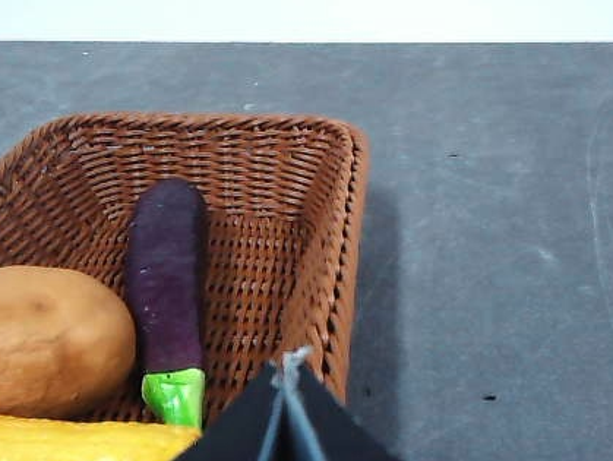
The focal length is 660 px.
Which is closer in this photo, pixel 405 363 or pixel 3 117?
pixel 405 363

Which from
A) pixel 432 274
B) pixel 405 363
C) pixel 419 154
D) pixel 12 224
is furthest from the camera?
pixel 419 154

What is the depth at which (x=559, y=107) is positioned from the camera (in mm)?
551

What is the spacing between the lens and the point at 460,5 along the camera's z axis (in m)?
0.69

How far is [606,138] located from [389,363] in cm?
29.7

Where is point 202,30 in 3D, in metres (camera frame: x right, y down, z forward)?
(-0.115, -0.222, 0.735)

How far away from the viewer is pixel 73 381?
0.23 meters

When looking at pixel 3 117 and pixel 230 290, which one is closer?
pixel 230 290

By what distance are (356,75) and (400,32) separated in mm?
111

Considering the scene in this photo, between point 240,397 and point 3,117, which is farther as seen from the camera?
point 3,117

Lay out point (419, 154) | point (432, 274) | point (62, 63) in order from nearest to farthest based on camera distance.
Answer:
point (432, 274), point (419, 154), point (62, 63)

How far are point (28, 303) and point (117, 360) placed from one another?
38 mm

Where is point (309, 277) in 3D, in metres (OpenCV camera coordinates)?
(0.001, 0.021, 0.295)

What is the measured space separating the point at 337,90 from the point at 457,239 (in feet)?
0.84

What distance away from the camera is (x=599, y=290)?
346mm

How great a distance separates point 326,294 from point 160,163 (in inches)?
7.33

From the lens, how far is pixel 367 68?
65.2 centimetres

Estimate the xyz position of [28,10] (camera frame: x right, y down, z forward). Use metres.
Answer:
(-0.311, -0.246, 0.743)

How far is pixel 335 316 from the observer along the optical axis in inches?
9.26

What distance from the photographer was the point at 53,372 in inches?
9.01

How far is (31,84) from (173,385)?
488 mm

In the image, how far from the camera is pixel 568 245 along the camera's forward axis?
381mm

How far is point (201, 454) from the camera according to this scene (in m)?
0.09
